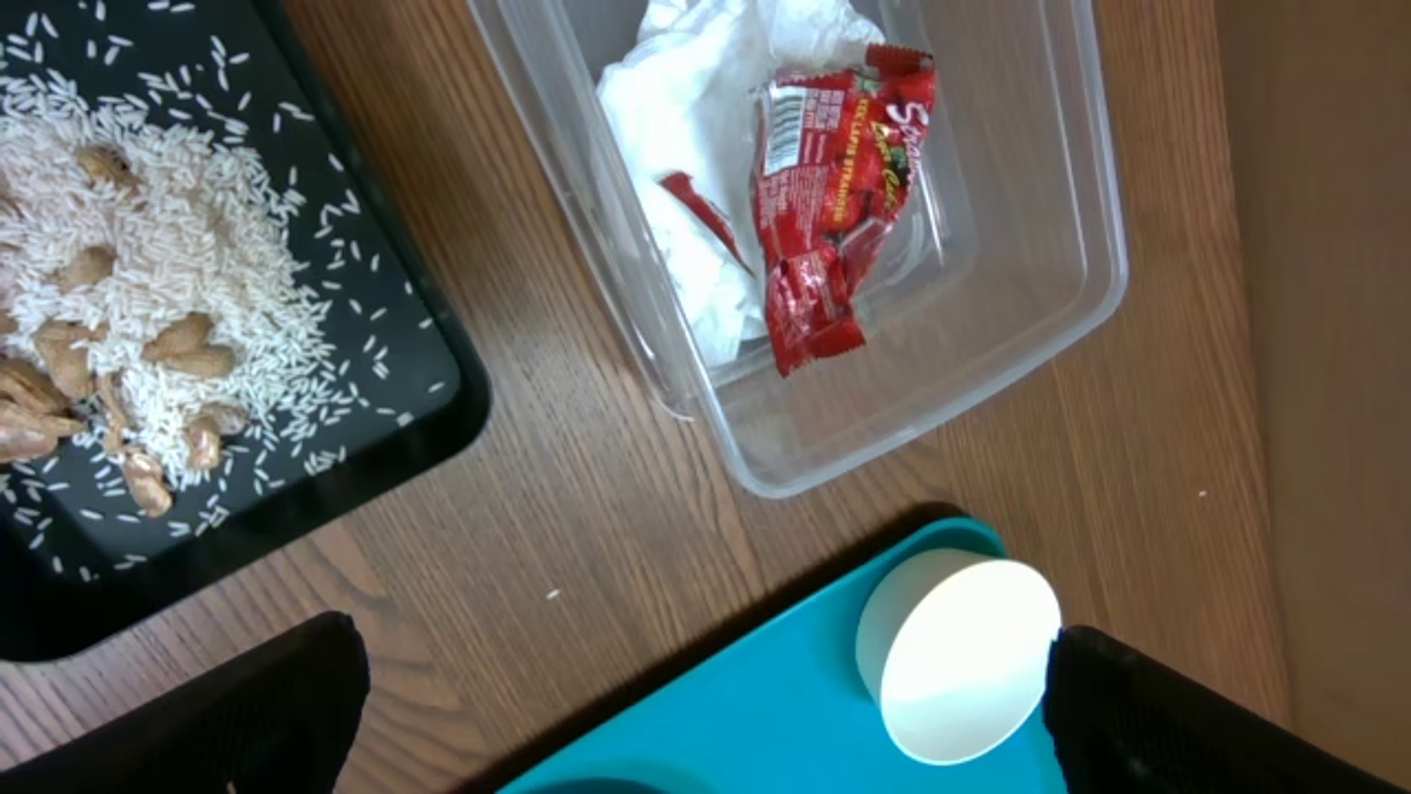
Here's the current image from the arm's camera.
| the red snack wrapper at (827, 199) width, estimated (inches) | 2.4 |
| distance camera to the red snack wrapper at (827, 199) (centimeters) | 28.3 |
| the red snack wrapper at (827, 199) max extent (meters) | 0.112 |
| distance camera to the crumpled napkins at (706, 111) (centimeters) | 28.1 |
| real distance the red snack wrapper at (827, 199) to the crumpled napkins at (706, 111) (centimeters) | 5.9 |
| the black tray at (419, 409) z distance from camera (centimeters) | 29.9 |
